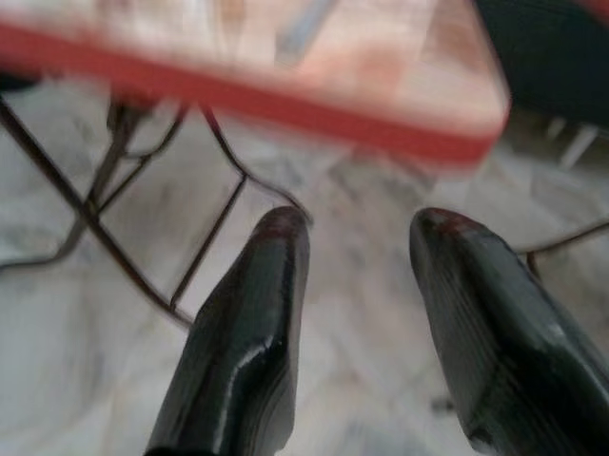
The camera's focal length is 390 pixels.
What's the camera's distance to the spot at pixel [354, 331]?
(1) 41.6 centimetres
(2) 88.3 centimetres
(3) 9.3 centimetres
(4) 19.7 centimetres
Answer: 2
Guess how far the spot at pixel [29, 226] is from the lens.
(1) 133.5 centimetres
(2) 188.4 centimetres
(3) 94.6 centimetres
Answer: 3
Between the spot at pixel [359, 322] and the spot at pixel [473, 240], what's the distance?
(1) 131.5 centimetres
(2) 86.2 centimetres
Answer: 2
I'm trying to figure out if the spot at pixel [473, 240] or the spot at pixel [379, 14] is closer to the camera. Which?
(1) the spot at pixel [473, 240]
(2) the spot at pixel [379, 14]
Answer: 1
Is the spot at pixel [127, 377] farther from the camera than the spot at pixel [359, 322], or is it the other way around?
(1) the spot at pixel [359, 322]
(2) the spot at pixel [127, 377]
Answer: 1
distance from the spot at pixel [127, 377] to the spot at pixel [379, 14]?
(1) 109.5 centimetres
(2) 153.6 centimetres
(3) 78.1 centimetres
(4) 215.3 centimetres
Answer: 3
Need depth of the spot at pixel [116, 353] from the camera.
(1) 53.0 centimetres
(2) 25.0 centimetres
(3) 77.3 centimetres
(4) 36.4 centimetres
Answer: 3
